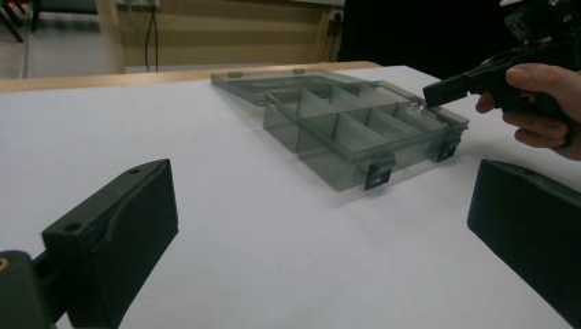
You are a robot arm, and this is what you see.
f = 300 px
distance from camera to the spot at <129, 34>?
I'd estimate 134.8 cm.
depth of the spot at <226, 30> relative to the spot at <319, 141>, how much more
Depth difference is 130.6 cm.
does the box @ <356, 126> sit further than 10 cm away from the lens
yes
